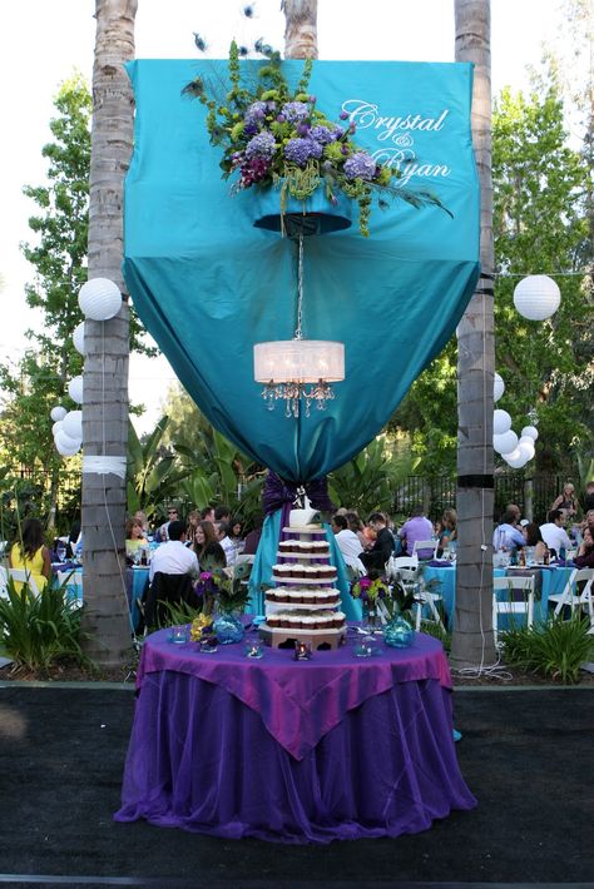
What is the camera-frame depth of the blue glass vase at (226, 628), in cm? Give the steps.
Edge pixels: (226, 612), (226, 644)
Actual size across the line of sight ≈ 16.3 cm
Size in the image = 644 − 612 = 32 px
Focal length ≈ 1030 px
Depth = focal length × actual size / size in the image = 1030 × 16.3 / 32 = 524.7 cm
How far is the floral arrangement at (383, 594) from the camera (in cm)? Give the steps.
Edge pixels: (352, 589), (414, 598)
Actual size across the line of sight ≈ 32.9 cm
Size in the image = √((414 − 352)² + (598 − 589)²) = 63 px
Depth = focal length × actual size / size in the image = 1030 × 32.9 / 63 = 537.9 cm
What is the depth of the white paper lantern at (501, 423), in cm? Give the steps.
Edge pixels: (500, 409), (500, 434)
Actual size across the line of sight ≈ 31.8 cm
Size in the image = 434 − 409 = 25 px
Depth = focal length × actual size / size in the image = 1030 × 31.8 / 25 = 1310.2 cm
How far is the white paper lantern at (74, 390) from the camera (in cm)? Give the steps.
Edge pixels: (77, 375), (77, 404)
Actual size across the line of sight ≈ 33.4 cm
Size in the image = 404 − 375 = 29 px
Depth = focal length × actual size / size in the image = 1030 × 33.4 / 29 = 1186.3 cm
